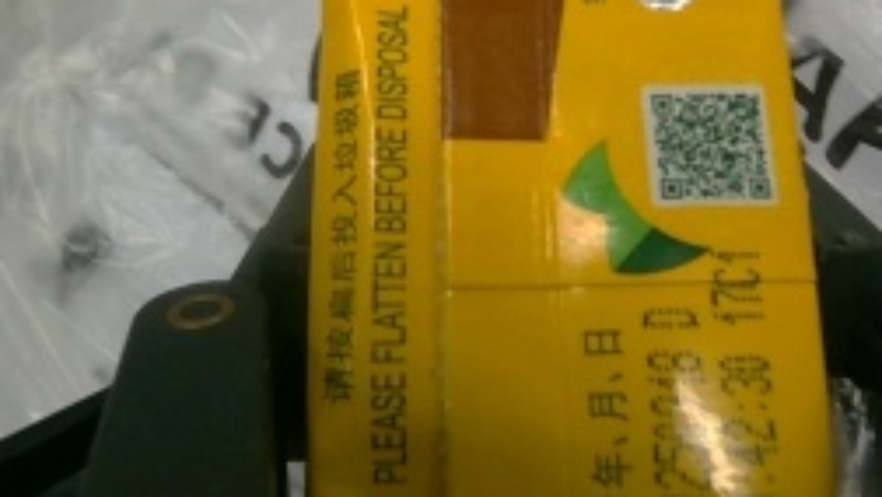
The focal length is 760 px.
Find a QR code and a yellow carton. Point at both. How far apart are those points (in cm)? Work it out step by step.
QR code: at (705, 120), depth ≈ 7.5 cm
Yellow carton: at (568, 411), depth ≈ 6.8 cm
Difference in the image plane ≈ 3.0 cm
Depth difference = 7.5 − 6.8 = 0.7 cm
Total distance = √(difference in the image plane² + depth difference²) = √(3.0² + 0.7²) = 3.1 cm
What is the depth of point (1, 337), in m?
0.199
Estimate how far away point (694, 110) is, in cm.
7.5
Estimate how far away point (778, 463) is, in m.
0.067
